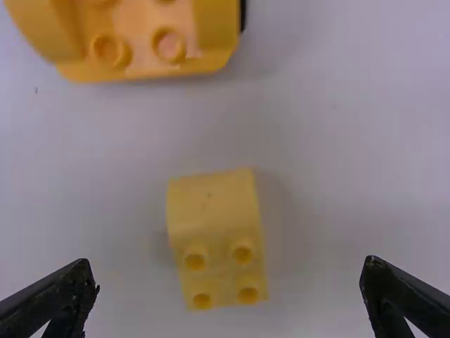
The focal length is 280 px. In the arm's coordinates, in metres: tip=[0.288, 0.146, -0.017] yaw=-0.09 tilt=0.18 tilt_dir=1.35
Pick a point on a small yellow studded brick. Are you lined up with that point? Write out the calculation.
Small yellow studded brick: at (216, 236)
Where the gripper would land: (227, 273)
Error right in the image ≈ -0.003 m
Error up in the image ≈ 0.015 m
Image right, in the arm's axes = (cos(yaw), sin(yaw)) = (cos(-0.09), sin(-0.09)) = (0.996, -0.090)
Image up, in the arm's axes = (-sin(yaw), cos(yaw)) = (0.090, 0.996)
Move = error right × image right + error up × image up = -0.003 × (0.996, -0.090) + 0.015 × (0.090, 0.996) = (-0.002, 0.015) m
Target = tip + move = (0.288, 0.146) + (-0.002, 0.015) = (0.286, 0.161) m
Length of the move = √((-0.002)² + 0.015²) = 0.015 m
Lined up (within 0.02 m)? 0.015 < 0.02, so yes
